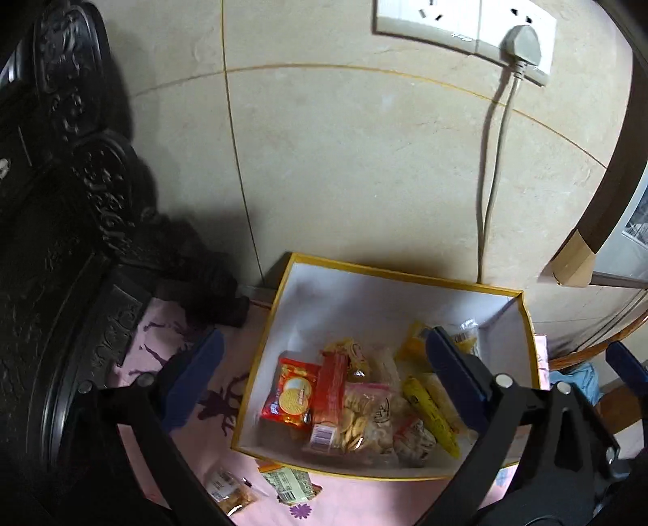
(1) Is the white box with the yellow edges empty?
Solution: No, it has several snack packs in it.
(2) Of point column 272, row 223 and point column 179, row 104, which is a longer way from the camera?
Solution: Point column 272, row 223.
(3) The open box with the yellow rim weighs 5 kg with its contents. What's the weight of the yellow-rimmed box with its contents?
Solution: 5 kg
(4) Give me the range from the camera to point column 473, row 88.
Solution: 15.0cm.
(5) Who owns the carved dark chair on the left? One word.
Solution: Unknown
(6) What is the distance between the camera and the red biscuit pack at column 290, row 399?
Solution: 24.2cm.
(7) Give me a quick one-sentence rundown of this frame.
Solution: A white box with yellow edges holds assorted packaged snacks on a pink patterned cloth, with a carved dark chair to the left, a tiled wall behind, and black and blue gripper parts in the foreground.
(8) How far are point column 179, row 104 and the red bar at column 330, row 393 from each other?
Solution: 34.1cm.
